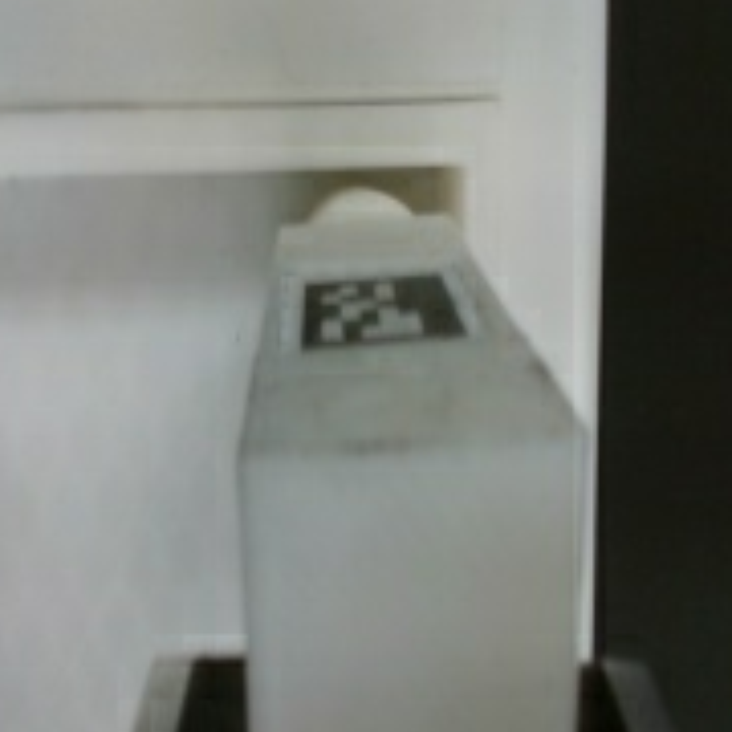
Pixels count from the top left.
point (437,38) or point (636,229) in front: Point (437,38).
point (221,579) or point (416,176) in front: Point (416,176).
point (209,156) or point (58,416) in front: Point (209,156).
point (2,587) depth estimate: 0.148 meters.
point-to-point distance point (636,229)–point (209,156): 0.103 meters.
